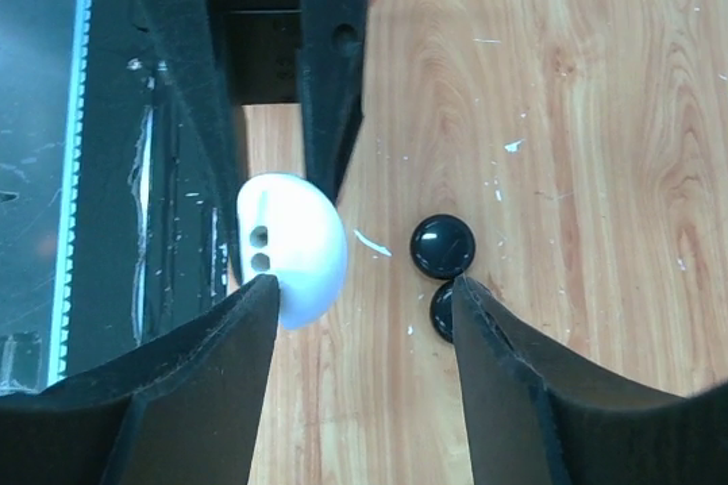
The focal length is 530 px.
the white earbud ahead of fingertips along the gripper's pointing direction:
2.3 centimeters
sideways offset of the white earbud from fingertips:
2.4 centimeters to the left
